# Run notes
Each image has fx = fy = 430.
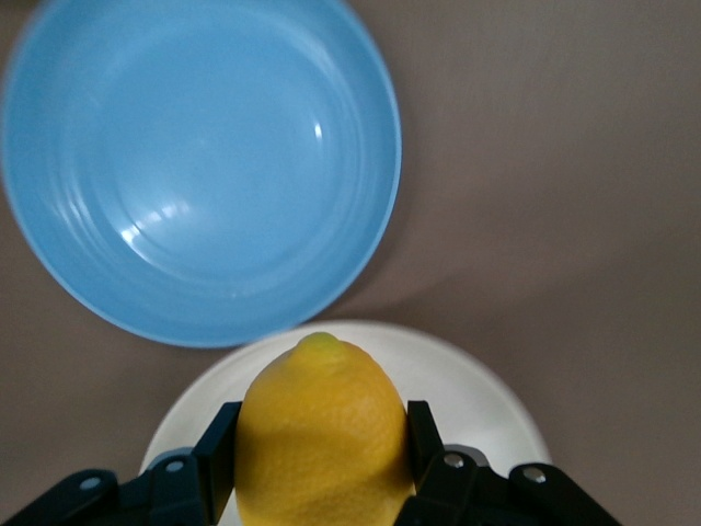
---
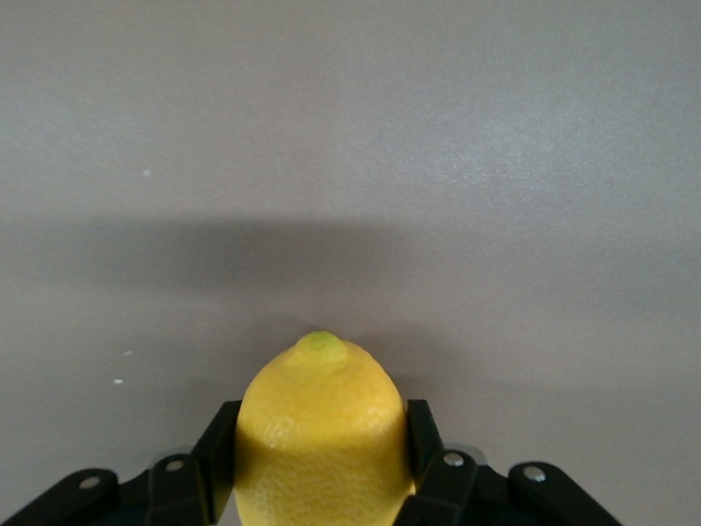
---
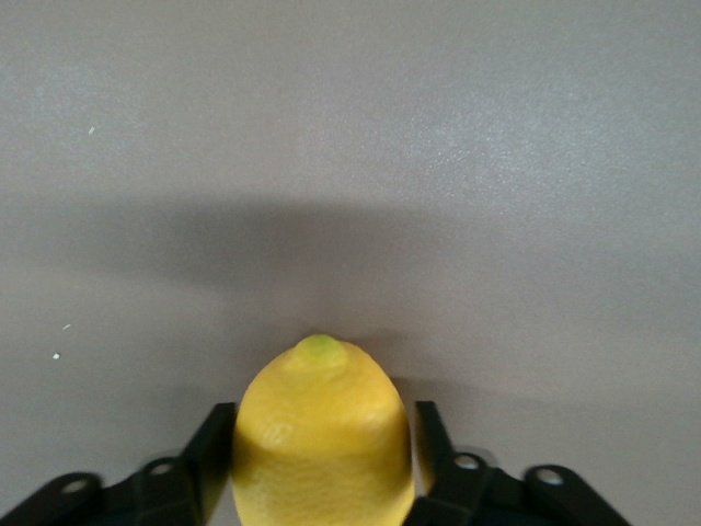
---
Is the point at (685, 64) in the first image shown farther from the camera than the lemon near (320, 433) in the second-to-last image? Yes.
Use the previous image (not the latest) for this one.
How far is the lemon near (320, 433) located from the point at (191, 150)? Around 124 millimeters.
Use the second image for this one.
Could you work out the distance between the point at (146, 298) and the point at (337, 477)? Around 118 millimeters.
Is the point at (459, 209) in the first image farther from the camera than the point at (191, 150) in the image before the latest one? Yes.
